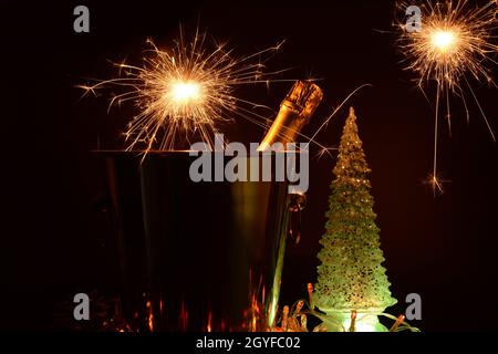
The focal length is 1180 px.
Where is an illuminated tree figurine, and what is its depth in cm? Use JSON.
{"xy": [351, 246], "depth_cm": 123.2}
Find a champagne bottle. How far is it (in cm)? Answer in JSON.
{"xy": [293, 114], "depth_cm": 125.1}
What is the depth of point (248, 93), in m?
1.466
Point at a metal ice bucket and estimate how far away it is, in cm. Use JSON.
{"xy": [196, 245], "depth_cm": 114.9}
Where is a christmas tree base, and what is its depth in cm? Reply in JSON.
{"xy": [358, 324], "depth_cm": 123.1}
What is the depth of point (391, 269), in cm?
148.9
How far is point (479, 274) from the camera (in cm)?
148.3
